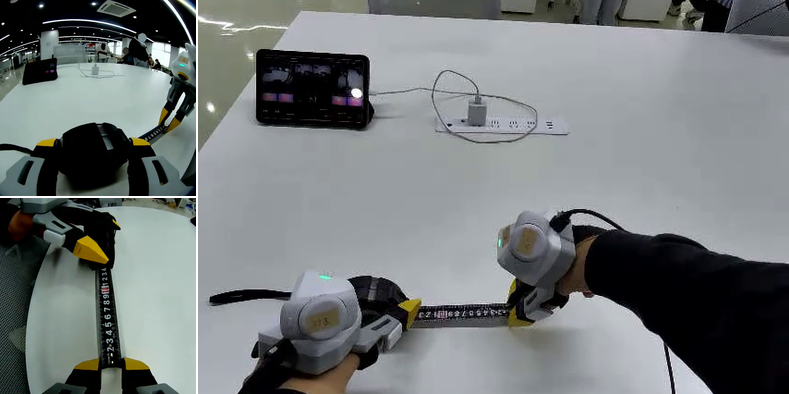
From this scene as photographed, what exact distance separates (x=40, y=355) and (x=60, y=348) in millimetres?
39

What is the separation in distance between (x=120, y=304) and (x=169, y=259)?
0.474 feet

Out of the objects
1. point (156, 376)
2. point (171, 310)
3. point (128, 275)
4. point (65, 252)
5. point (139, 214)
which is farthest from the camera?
point (139, 214)

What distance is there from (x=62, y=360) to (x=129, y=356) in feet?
0.296

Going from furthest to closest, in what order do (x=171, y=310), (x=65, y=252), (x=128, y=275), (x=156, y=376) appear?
(x=65, y=252), (x=128, y=275), (x=171, y=310), (x=156, y=376)

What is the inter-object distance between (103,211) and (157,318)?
430 millimetres

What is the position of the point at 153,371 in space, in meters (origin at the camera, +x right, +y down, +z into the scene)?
(0.067, 0.094, 0.101)

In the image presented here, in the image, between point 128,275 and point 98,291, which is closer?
point 98,291

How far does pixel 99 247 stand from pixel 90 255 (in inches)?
0.62

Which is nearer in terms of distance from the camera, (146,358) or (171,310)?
(146,358)

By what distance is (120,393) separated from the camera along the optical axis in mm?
94

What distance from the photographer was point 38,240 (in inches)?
10.06

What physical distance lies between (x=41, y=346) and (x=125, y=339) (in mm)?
125

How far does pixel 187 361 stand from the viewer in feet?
0.307

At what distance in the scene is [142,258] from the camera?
0.186 meters

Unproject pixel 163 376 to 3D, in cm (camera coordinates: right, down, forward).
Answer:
(8.1, 10.4, 9.3)

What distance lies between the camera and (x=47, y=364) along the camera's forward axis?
125 millimetres

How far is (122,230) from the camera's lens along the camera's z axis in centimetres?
24.2

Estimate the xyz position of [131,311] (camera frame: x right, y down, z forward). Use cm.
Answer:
(4.6, 2.1, 14.3)

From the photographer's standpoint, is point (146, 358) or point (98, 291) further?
point (98, 291)

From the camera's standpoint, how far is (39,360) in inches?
5.05

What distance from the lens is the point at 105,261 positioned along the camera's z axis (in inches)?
5.79

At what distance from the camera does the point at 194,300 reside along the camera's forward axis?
0.132m
